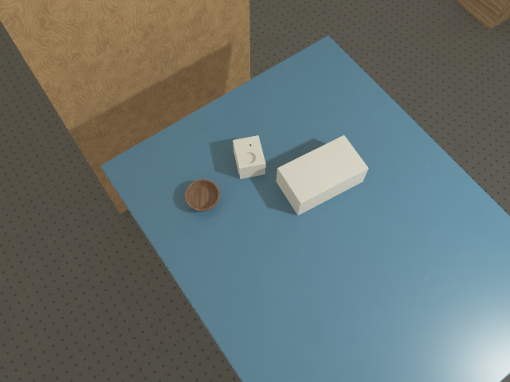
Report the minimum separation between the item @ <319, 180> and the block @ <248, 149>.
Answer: 1.1 in
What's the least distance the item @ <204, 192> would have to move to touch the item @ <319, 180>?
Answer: 4.6 in
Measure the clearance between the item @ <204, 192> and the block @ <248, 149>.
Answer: 2.0 in
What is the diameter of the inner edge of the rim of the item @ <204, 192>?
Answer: 2.4 in
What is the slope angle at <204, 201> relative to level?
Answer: 0°
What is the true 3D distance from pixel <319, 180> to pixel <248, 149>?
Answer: 6.1 in
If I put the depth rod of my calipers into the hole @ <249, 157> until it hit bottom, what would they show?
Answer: 0.2 in
